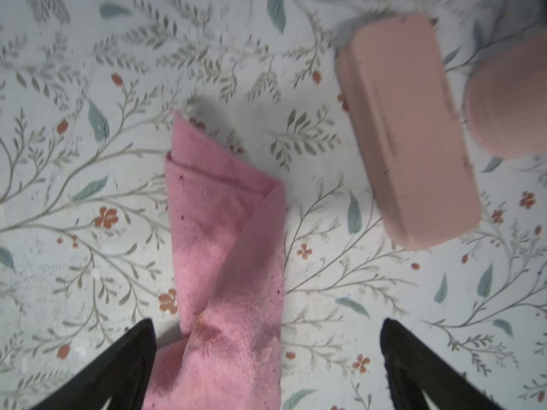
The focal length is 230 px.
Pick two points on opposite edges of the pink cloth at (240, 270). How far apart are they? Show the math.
Actual size ≈ 8.3 cm
Edge pixels: (174, 264), (283, 274)
Size in pixels = √((283 − 174)² + (274 − 264)²) = 109 px
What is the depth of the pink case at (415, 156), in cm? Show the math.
Actual size ≈ 16.2 cm
Edge pixels: (376, 22), (441, 242)
Size in pixels = √((441 − 376)² + (242 − 22)²) = 229 px
Distance from the camera = focal length × actual size / size in pixels = 230 × 16.2 / 229 = 16.3 cm
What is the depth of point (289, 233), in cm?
18.9
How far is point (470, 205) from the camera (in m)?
0.176
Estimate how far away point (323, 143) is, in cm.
19.4
